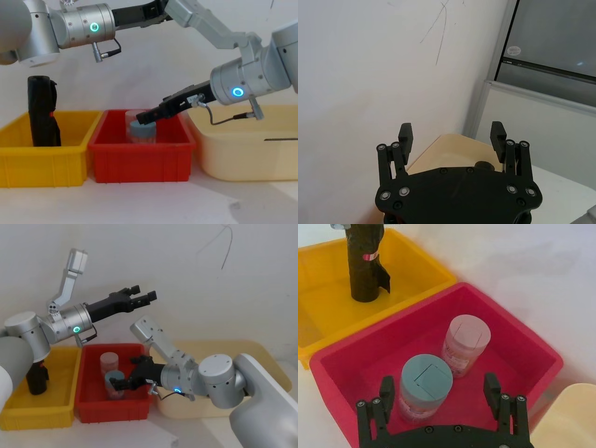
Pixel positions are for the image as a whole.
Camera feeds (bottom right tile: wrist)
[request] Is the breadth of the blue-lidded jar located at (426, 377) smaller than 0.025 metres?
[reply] Nope
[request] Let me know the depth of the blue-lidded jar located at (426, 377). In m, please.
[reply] 0.199 metres
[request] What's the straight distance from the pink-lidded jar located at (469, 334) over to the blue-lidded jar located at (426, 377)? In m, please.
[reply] 0.077 metres
